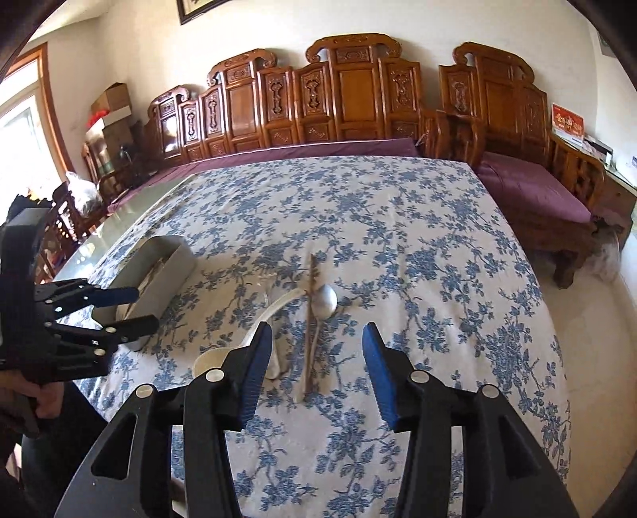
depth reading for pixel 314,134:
1242 mm
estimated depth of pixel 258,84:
1144 mm
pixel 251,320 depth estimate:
300 mm
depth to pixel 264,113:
1242 mm
